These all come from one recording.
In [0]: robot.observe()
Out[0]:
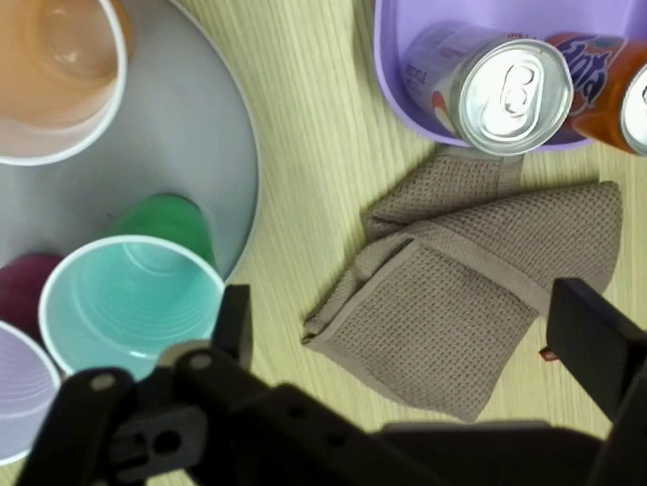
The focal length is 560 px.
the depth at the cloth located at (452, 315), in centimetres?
40.6
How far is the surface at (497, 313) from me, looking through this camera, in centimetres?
41.3
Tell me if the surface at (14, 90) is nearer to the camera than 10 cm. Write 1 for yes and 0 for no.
0
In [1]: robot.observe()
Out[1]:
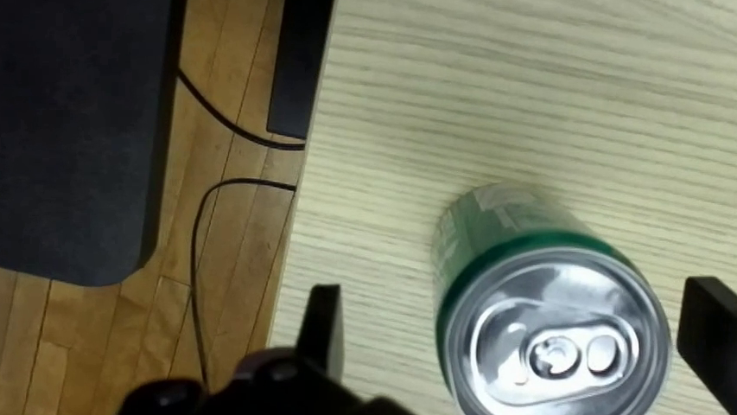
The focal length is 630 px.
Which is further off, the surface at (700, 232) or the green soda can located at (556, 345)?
surface at (700, 232)
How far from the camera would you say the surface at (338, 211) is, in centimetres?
25.6
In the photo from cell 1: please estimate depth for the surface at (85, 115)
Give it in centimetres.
24.0
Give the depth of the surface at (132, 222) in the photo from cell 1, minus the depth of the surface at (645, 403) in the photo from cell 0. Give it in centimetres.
14.8
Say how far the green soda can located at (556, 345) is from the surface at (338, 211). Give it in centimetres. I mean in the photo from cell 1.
12.5
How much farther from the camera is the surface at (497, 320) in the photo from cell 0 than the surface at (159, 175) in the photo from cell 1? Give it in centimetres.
16.6
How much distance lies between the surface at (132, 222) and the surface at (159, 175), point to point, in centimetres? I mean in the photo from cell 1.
2.1
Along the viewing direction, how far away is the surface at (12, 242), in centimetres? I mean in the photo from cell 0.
36.6
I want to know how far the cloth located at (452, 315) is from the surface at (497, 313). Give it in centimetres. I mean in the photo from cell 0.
3.4
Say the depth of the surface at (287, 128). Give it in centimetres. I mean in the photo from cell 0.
36.5
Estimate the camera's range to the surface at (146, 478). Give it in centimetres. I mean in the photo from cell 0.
11.2
